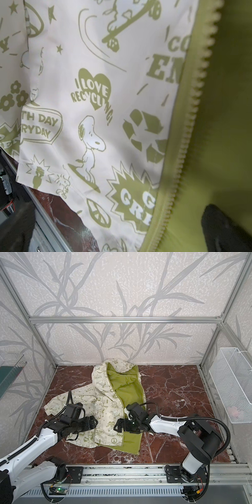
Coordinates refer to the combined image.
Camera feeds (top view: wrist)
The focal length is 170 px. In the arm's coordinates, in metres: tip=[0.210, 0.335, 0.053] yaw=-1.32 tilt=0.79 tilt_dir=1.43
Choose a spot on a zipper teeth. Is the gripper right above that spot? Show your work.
Zipper teeth: at (191, 116)
Spot straight below the gripper: (141, 189)
Offset right in the picture ≈ 0.032 m
Offset up in the picture ≈ 0.052 m
Picture right, in the arm's axes = (cos(yaw), sin(yaw)) = (cos(-1.32), sin(-1.32)) = (0.248, -0.969)
Picture up, in the arm's axes = (-sin(yaw), cos(yaw)) = (0.969, 0.248)
Move = offset right × picture right + offset up × picture up = 0.032 × (0.248, -0.969) + 0.052 × (0.969, 0.248) = (0.058, -0.018) m
Target = tip + move = (0.210, 0.335) + (0.058, -0.018) = (0.268, 0.317) m
Length of the move = √(0.058² + (-0.018)²) = 0.061 m
Lined up (within 0.02 m)? 0.061 ≥ 0.02, so no
